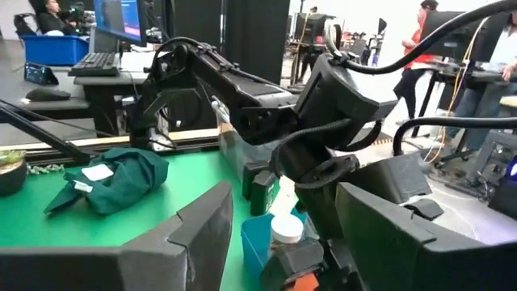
Starting from the current fingertip position, how should the arm move in the gripper frame to reach the blue bin @ 255,227? Tell me briefly. Answer: The blue bin @ 255,227 is 24mm left, 232mm down and 276mm forward.
